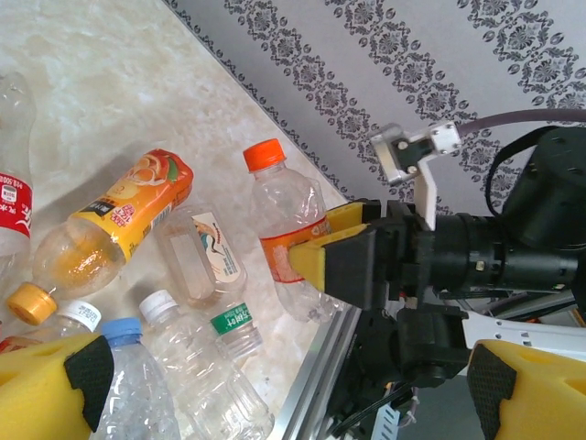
Would a sleeve tailored to the orange juice bottle seen at column 82, row 254 be too loose on the tan cap seen at column 29, row 302? Answer: yes
If a gripper can open just wide enough to grasp the orange juice bottle seen at column 82, row 254, can it open wide enough to grasp the tan cap seen at column 29, row 302? Answer: yes
After a quarter turn to the left, which edge would the tan cap seen at column 29, row 302 be closer to, the bottom or top? Answer: bottom
